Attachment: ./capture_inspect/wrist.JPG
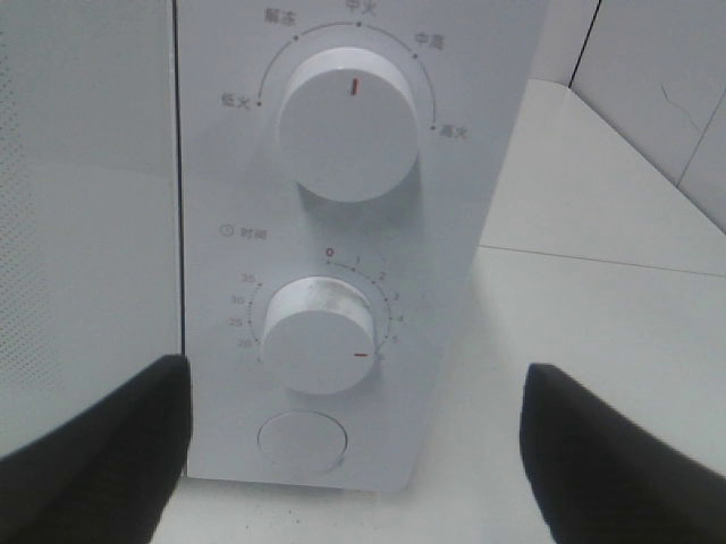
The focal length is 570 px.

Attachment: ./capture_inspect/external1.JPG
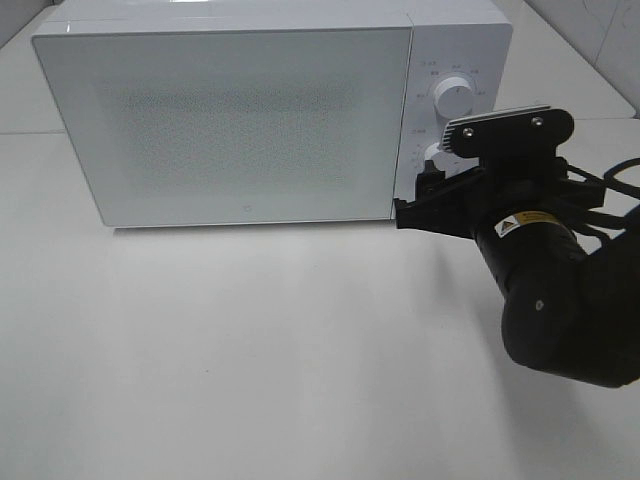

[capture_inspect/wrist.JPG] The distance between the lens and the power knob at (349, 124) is 14.1 centimetres.
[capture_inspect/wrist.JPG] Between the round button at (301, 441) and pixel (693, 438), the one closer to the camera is the round button at (301, 441).
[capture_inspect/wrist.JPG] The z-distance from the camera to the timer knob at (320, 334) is 17.4 centimetres.
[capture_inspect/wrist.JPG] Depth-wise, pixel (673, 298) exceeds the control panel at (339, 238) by 26.8 centimetres.
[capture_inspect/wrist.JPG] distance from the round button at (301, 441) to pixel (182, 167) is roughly 11.7 centimetres
